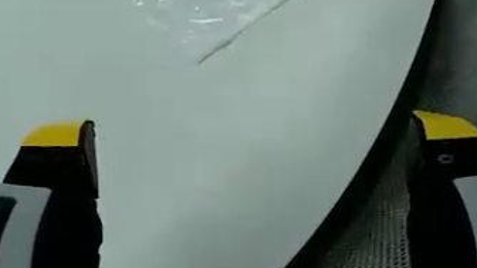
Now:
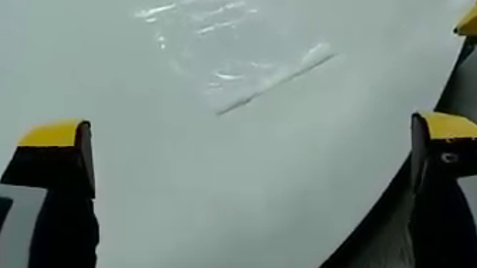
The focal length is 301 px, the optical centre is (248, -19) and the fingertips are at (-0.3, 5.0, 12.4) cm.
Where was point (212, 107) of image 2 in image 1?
[192, 55]
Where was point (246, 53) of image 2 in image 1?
out of view
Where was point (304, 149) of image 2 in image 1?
[294, 86]
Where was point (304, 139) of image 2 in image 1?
[292, 75]
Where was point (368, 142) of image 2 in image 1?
[360, 70]
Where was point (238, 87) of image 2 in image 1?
[217, 31]
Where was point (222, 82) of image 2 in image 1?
[199, 28]
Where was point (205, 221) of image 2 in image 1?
[202, 182]
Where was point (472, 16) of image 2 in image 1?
out of view
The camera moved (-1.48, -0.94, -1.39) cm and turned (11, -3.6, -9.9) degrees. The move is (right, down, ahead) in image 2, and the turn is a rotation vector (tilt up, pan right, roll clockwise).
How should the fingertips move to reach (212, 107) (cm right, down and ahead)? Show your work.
In image 1: (192, 55)
Lens distortion: small
Corrected for the turn = (192, 55) rotated by (-11, 3.6, 9.9) degrees = (191, 109)
Shift in x = 191 − 212 = -21 px
Pixels from centre = 191 − 248 = -57 px
Depth = (focal length × move right − pixels from centre × move ahead) / shift = (301 × (-1.48) − (-57) × (-1.39)) / (-21) = (-445.48 − 79.23) / (-21) = -524.71 / (-21) = 25.0 cm
Right of the camera ≈ -3.2 cm
Down from the camera ≈ 11.2 cm
Offset = (right, down, depth) − fingertips = (-3.2, 11.2, 25.0) − (-0.3, 5.0, 12.4) = (-2.9, 6.2, 12.6) cm
Between the fingers? no
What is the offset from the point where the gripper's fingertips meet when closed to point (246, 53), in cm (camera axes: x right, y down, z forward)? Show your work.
In image 1: out of view, so can't triangulate
Estimated depth ≈ 34.8 cm
Right of the camera = (x − centre x) × depth / focal length = (246 − 248) × 34.8 / 301 = -0.2 cm
Down from the camera = (y − centre y) × depth / focal length = (53 − (-19)) × 34.8 / 301 = 8.3 cm
Offset = (right, down, depth) − fingertips = (-0.2, 8.3, 34.8) − (-0.3, 5.0, 12.4) = (0.1, 3.3, 22.4) cm
Between the fingers? no
